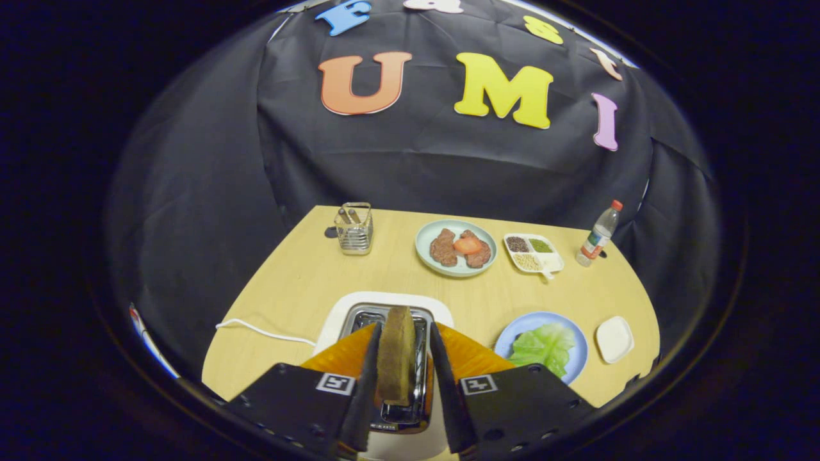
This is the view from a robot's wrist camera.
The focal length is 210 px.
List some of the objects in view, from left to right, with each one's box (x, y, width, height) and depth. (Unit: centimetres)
1. metal wire basket: [334, 202, 39, 53]; 41.6 cm
2. light green plate: [415, 220, 82, 57]; 50.4 cm
3. brown meat patty: [430, 228, 27, 39]; 46.9 cm
4. tomato slice: [454, 237, 28, 18]; 47.7 cm
5. brown meat patty: [460, 230, 31, 38]; 44.5 cm
6. white divided tray: [504, 233, 60, 47]; 43.5 cm
7. green lettuce leaf: [509, 323, 66, 55]; 23.9 cm

